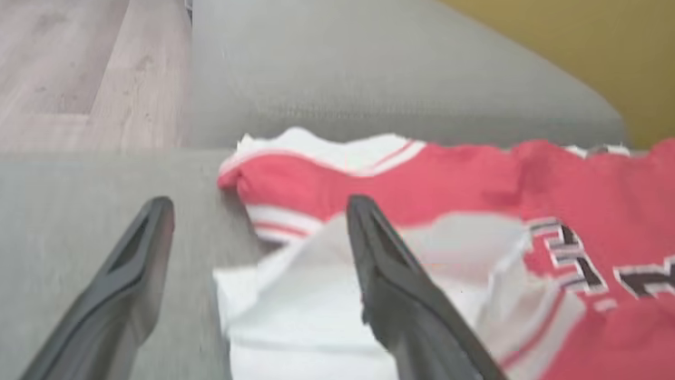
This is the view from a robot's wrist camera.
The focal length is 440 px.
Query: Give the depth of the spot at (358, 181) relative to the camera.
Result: ~27.7 cm
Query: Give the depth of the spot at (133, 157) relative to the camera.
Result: ~27.6 cm
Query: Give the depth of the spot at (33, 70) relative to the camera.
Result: ~113.2 cm
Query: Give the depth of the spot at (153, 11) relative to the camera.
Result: ~178.8 cm
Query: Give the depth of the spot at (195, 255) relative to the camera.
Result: ~20.3 cm
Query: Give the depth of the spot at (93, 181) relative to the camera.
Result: ~24.2 cm
